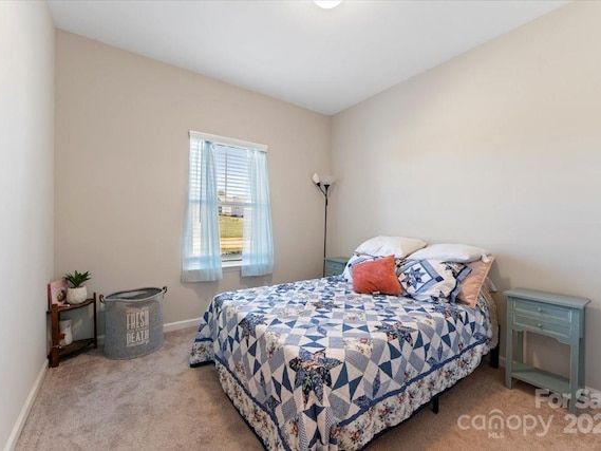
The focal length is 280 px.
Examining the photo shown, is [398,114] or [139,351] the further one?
[398,114]

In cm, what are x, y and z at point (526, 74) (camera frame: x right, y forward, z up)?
(177, 216, 118)

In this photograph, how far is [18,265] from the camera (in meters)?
1.57

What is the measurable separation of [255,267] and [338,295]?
58.0 inches

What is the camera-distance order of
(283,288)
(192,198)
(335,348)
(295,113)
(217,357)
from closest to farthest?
(335,348)
(217,357)
(283,288)
(192,198)
(295,113)

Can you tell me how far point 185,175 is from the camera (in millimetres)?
3000

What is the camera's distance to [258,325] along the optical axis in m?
1.59

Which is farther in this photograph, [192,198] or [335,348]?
[192,198]

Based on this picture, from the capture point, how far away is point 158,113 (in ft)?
9.36

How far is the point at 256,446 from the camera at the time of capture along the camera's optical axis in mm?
1448

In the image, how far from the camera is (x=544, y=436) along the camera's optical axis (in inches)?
59.4

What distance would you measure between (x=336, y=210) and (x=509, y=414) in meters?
2.78

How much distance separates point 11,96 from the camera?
1.44 metres

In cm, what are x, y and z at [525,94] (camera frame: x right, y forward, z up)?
(177, 216, 103)

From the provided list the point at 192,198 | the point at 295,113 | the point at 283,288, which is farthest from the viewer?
the point at 295,113

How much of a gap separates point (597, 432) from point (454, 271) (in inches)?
43.7

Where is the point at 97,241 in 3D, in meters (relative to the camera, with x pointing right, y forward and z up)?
(-1.84, 2.59, -0.14)

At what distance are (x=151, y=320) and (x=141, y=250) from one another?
0.71 meters

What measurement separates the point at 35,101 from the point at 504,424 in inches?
139

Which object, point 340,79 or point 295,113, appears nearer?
point 340,79

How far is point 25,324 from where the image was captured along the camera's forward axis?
1.72m

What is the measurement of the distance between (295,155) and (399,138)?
1.36 m

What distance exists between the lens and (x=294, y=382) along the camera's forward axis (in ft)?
3.94
